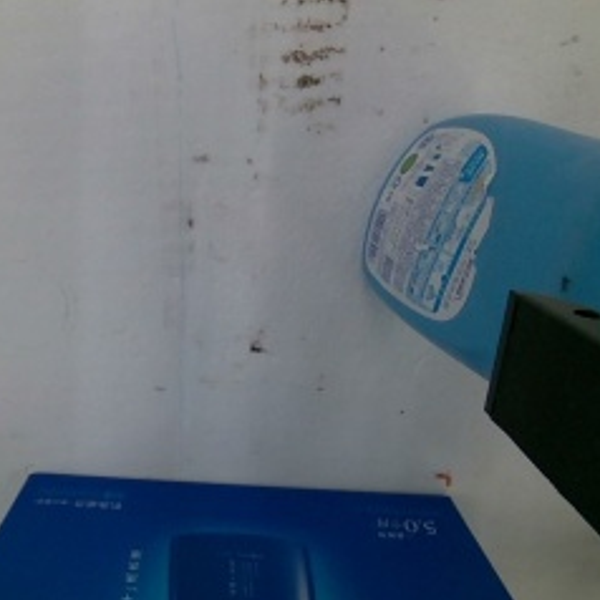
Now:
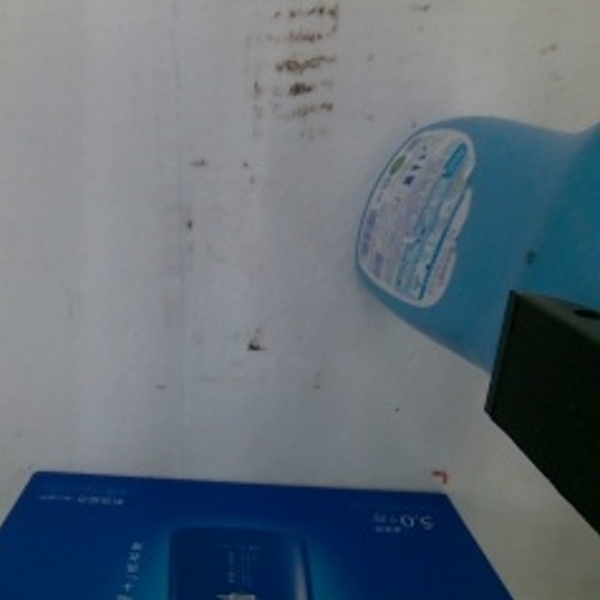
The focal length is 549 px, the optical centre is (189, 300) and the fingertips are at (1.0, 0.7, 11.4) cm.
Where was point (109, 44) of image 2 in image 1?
[107, 31]
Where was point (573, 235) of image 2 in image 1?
out of view
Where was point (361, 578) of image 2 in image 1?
[364, 587]
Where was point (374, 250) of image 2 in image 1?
[383, 253]
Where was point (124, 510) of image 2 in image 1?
[123, 514]
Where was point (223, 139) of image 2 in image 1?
[225, 134]
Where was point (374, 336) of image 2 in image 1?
[379, 338]
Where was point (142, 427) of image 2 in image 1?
[141, 429]
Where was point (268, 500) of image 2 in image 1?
[269, 504]
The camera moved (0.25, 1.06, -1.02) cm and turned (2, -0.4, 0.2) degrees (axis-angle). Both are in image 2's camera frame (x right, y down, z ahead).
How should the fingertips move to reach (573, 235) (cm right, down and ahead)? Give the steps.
In image 1: out of view, so can't triangulate
Depth by eye ≈ 12.6 cm
Right of the camera = (x - centre x) * depth / focal length = (573 - 189) * 12.6 / 549 = 8.8 cm
Down from the camera = (y - centre y) * depth / focal length = (235 - 300) * 12.6 / 549 = -1.5 cm
Offset = (right, down, depth) - fingertips = (8.8, -1.5, 12.6) - (1.0, 0.7, 11.4) = (7.8, -2.2, 1.2) cm
Between the fingers? no
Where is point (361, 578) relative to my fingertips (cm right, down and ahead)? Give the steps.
In image 1: (364, 587)
Lens distortion: small
Corrected for the turn = (364, 587) rotated by (-2, 0.4, -0.2) degrees = (373, 612)
Parallax in y = 612 - 578 = 34 px
Pixels from centre = 612 - 300 = 312 px
Depth = (focal length * move down - pixels from centre * move ahead) / parallax = (549 * 1.06 - 312 * (-1.02)) / 34 = (581.94 - (-318.24)) / 34 = 900.18 / 34 = 26.5 cm
Right of the camera ≈ 8.4 cm
Down from the camera ≈ 13.6 cm
Offset = (right, down, depth) - fingertips = (8.4, 13.6, 26.5) - (1.0, 0.7, 11.4) = (7.4, 12.9, 15.1) cm
Between the fingers? no
